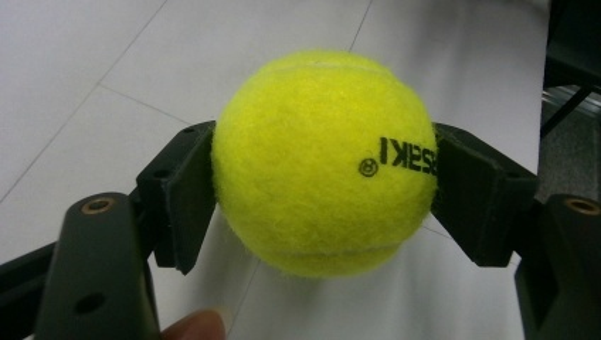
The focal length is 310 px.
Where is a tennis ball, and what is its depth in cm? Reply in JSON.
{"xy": [323, 156], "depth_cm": 6.2}
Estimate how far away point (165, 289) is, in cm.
10.7
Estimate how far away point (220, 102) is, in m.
0.137
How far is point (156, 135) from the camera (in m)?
0.127
